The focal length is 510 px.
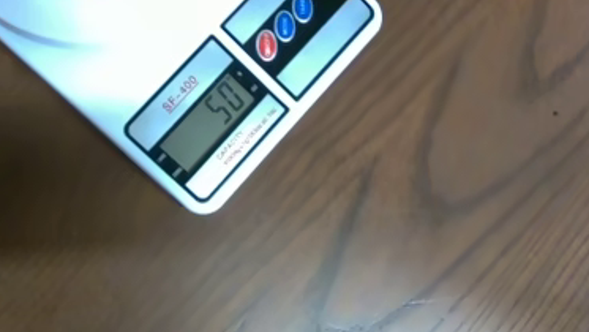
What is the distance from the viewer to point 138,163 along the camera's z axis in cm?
24.8

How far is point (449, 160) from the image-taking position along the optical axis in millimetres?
305

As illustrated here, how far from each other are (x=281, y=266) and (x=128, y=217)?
0.086 meters

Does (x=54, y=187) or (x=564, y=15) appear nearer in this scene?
(x=54, y=187)

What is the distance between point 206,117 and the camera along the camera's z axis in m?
0.260

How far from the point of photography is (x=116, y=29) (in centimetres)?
24.6

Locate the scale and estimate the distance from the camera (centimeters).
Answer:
(239, 79), 26.8 centimeters

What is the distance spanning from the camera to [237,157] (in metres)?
0.263

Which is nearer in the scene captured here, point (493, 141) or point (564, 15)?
point (493, 141)

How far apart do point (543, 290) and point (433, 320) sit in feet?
0.223

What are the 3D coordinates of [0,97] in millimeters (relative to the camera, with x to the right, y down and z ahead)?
(-156, -37, 258)

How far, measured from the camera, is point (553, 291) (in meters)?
0.304

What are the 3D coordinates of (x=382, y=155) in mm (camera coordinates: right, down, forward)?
(48, -5, 297)

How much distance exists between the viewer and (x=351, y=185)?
0.290 m

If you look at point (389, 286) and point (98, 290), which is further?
point (389, 286)

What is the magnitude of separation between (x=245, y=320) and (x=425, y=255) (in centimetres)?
10.6

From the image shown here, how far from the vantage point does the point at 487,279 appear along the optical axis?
0.297 m

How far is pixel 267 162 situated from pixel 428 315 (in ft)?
0.399
